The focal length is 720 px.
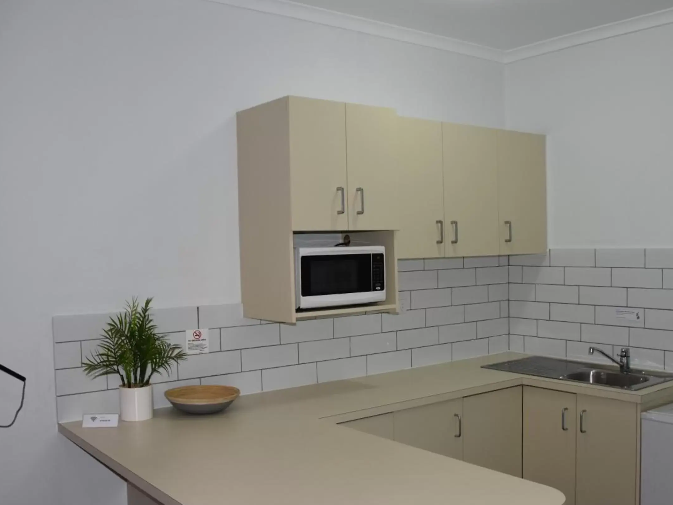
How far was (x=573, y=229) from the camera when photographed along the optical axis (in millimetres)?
4135

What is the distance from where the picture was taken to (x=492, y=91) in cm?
441

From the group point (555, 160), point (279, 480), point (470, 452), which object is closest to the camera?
point (279, 480)

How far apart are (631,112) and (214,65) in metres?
2.22

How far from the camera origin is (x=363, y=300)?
3259 mm

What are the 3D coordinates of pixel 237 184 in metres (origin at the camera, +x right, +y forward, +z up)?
(-0.45, 3.38, 0.31)

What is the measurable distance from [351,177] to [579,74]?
1.73 m

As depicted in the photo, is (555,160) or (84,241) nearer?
(84,241)

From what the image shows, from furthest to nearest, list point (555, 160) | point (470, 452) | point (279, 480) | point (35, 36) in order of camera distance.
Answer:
point (555, 160)
point (470, 452)
point (35, 36)
point (279, 480)

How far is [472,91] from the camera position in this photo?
429 cm

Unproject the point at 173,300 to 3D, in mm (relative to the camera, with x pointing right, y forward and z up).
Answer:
(-708, 3200, -209)

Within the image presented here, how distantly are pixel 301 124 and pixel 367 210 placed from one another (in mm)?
507

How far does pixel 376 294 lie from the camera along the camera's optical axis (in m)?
3.30

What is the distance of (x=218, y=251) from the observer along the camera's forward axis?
332 centimetres

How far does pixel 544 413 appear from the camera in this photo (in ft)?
11.8

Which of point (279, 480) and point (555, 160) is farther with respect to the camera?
point (555, 160)

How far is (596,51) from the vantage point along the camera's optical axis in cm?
397

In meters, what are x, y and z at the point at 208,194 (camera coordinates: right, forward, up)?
(-0.57, 3.30, 0.26)

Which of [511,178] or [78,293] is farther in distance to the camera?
[511,178]

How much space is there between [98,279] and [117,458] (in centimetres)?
88

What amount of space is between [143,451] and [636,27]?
126 inches

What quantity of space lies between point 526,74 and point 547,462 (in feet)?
7.53

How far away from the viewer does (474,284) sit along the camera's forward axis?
14.0 feet
